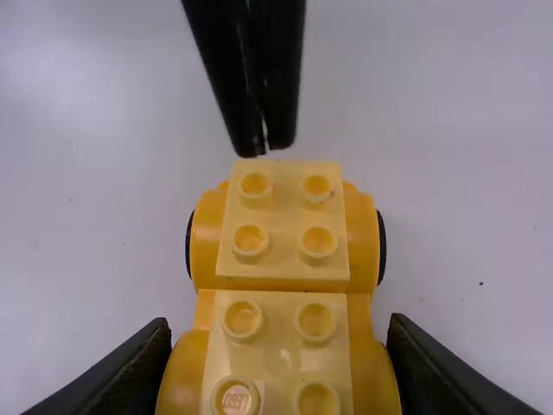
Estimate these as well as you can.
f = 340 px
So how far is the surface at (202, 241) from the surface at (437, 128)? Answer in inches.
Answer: roughly 4.9 inches
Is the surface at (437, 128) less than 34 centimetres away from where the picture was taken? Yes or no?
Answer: yes
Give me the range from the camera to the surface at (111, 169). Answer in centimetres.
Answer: roughly 15.4 centimetres
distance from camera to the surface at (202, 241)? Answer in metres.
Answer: roughly 0.096 metres
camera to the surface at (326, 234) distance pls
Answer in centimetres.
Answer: roughly 8.5 centimetres
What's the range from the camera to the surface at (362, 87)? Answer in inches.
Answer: roughly 6.9 inches
